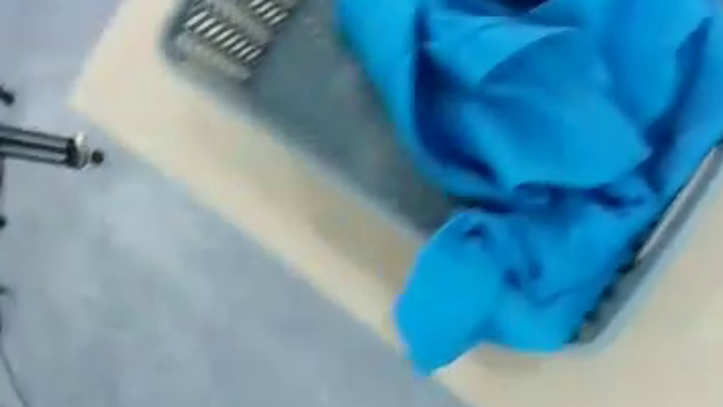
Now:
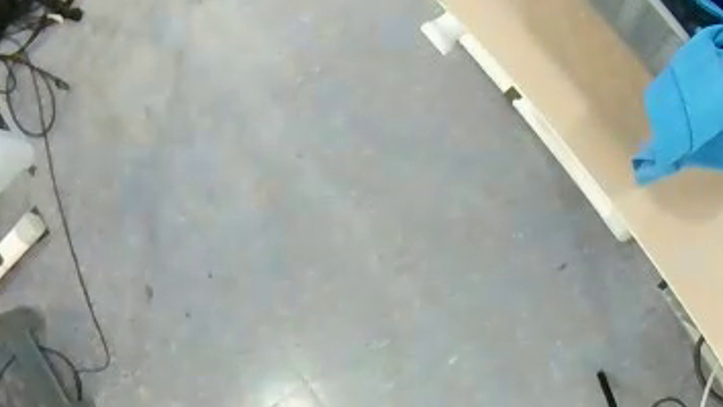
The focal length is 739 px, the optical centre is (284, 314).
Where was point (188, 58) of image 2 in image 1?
[109, 243]
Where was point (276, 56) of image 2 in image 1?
[188, 224]
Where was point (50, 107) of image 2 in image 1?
out of view
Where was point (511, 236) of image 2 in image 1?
hidden
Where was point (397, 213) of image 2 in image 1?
[334, 349]
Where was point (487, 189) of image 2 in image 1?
hidden
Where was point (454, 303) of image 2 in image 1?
out of view
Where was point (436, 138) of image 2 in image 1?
hidden
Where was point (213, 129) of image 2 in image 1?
[147, 306]
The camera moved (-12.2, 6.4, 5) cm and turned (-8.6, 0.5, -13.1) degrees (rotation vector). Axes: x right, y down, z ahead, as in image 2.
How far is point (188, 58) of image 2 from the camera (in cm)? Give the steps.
Same point in image 1: (109, 243)
Lens distortion: too large to triangulate
Estimated depth ~ 145.6 cm
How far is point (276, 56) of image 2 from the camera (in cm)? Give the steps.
Same point in image 1: (188, 224)
Lens distortion: too large to triangulate
Estimated depth ~ 139.9 cm
